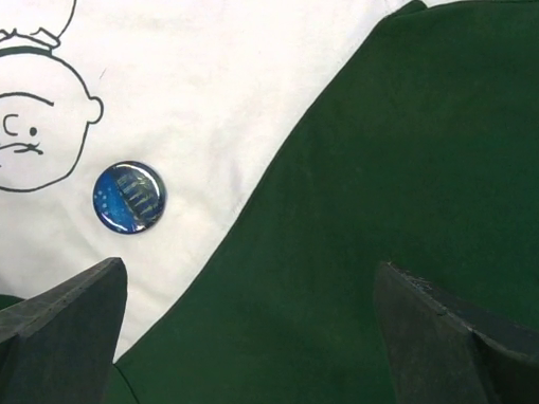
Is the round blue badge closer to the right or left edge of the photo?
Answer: Left.
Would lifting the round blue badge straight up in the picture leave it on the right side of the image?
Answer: No.
